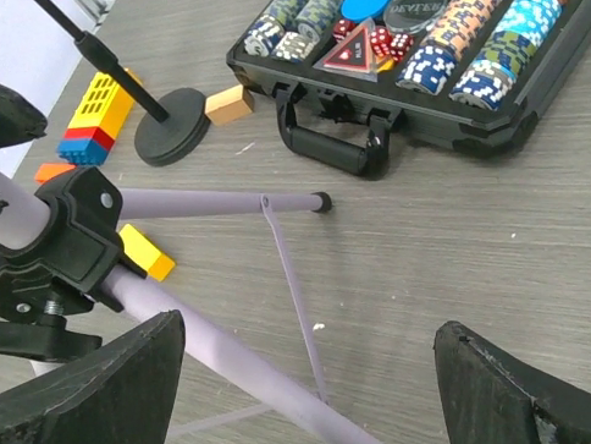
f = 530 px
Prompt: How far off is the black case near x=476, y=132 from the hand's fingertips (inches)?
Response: 11.9 inches

